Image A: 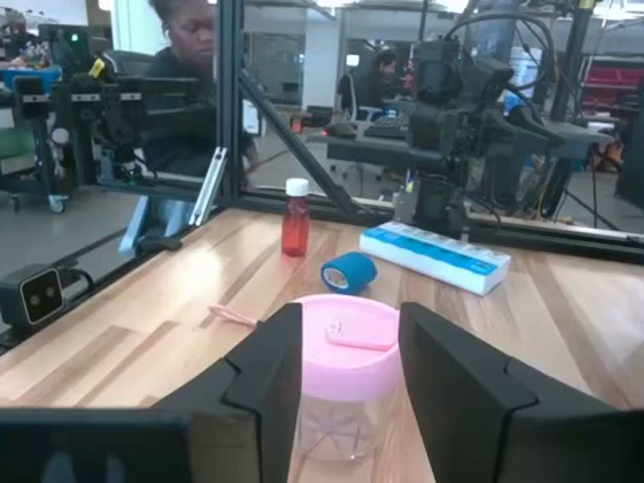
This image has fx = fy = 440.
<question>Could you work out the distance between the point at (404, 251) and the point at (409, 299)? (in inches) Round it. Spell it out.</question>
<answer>four inches</answer>
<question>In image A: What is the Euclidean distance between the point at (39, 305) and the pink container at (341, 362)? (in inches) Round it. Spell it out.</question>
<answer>twelve inches</answer>
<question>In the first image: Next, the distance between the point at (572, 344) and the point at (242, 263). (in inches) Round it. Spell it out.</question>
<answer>fifteen inches</answer>
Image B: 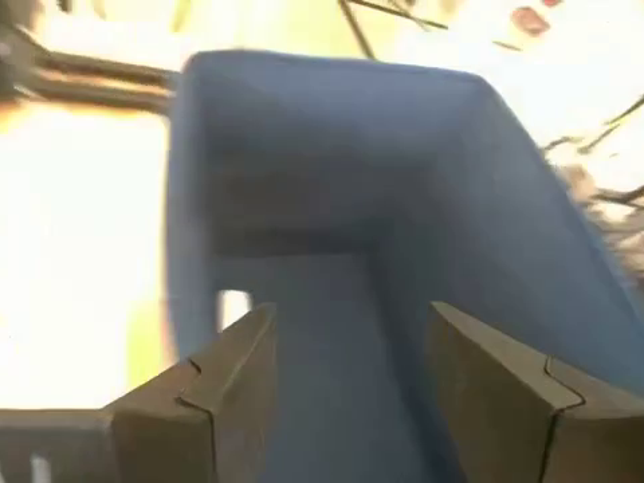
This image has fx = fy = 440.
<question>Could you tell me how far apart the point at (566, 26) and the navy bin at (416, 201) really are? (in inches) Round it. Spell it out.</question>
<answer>one hundred twenty-four inches</answer>
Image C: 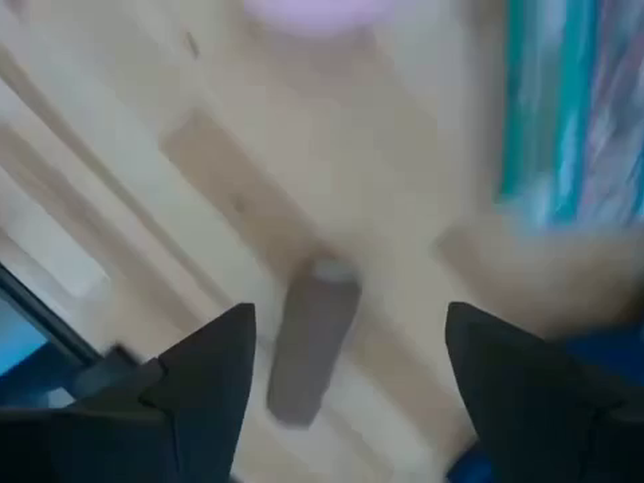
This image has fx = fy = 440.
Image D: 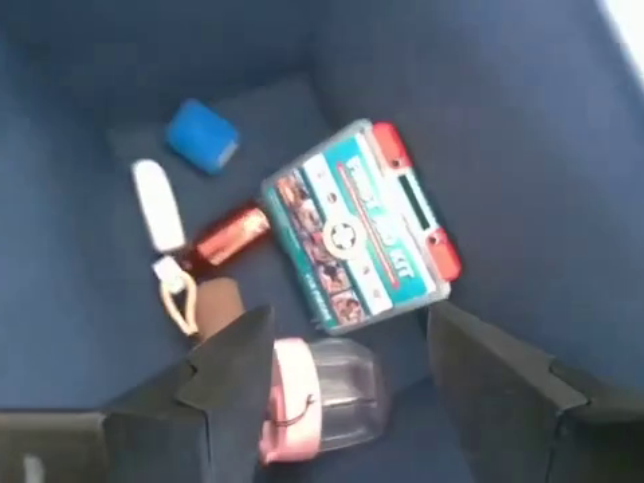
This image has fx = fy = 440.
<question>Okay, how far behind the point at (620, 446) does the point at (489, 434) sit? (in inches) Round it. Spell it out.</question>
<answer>one inch</answer>
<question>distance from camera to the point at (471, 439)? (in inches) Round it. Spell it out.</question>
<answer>three inches</answer>
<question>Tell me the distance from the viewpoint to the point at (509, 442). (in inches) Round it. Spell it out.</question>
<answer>three inches</answer>
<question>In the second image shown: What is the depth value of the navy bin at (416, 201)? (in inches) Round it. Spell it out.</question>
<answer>nineteen inches</answer>
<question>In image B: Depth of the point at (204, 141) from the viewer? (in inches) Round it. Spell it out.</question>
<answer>fourteen inches</answer>
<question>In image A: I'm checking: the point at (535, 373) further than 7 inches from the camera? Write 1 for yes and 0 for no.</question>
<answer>0</answer>
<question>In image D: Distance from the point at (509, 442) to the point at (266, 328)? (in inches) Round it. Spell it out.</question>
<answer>two inches</answer>
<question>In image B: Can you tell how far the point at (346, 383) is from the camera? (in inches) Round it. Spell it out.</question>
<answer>nineteen inches</answer>
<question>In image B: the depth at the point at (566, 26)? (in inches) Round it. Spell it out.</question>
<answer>one hundred thirteen inches</answer>
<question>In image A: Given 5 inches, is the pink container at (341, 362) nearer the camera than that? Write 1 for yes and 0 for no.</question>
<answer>0</answer>
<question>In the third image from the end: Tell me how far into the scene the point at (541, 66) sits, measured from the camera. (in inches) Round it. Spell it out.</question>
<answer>one hundred eighteen inches</answer>
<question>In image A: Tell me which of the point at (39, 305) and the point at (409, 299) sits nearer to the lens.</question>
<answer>the point at (39, 305)</answer>
